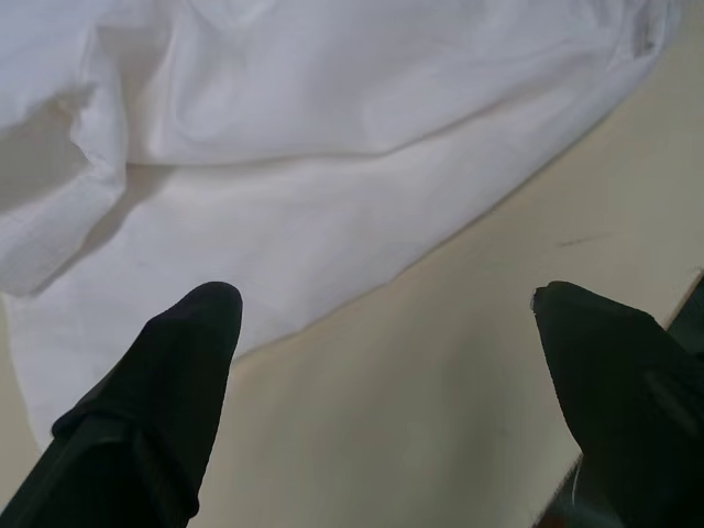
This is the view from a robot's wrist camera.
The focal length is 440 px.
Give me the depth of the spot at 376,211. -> 18.8 cm.
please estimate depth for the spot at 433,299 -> 17.3 cm.
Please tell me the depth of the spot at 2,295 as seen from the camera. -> 19.4 cm.
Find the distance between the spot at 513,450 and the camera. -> 14.6 cm.
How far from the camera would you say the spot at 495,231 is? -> 17.9 cm.
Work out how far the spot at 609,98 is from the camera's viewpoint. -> 19.3 cm.
